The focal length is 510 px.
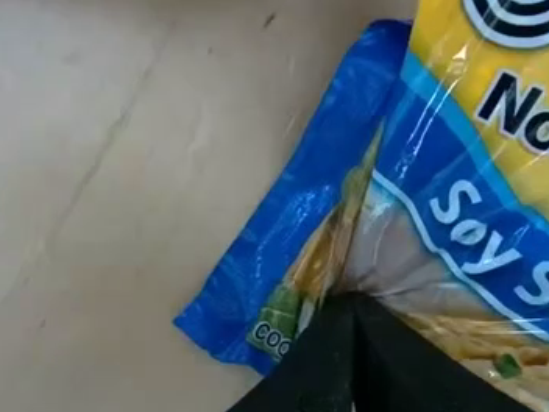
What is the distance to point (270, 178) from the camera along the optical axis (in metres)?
0.099

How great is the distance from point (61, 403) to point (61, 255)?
0.026 metres

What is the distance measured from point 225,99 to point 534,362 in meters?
0.085

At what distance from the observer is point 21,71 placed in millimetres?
84

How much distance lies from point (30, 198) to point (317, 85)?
56 millimetres

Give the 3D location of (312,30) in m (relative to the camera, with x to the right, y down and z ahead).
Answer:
(0.008, -0.034, 0.100)

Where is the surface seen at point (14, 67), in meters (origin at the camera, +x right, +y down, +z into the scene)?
(-0.041, -0.022, 0.083)

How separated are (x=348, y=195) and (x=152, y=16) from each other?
0.162 ft

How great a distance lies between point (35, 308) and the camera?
3.37 inches

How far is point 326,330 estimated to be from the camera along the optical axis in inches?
3.34

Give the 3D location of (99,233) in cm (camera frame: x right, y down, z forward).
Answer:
(-3.0, 0.5, 8.8)

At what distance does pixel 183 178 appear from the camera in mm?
93

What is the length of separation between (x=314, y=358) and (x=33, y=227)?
0.051 meters

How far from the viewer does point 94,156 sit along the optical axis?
3.45 inches

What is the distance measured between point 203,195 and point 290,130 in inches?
0.85

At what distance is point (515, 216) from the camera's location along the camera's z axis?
97mm

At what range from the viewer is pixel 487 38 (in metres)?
0.089

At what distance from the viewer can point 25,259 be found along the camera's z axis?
3.34 inches
